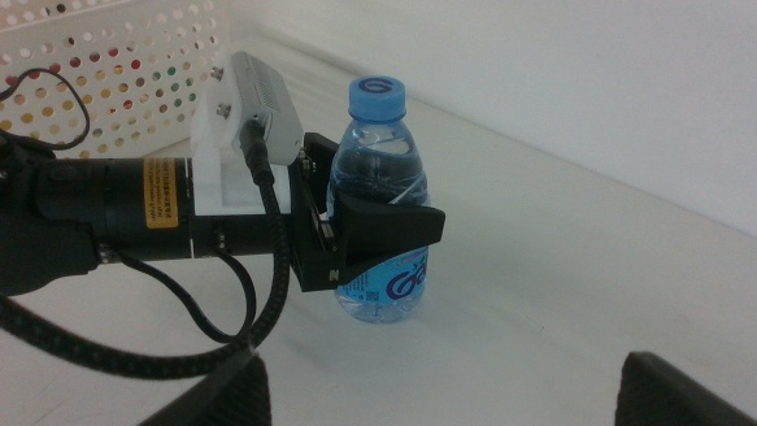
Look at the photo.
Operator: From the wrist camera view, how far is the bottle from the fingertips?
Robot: 22.1 centimetres
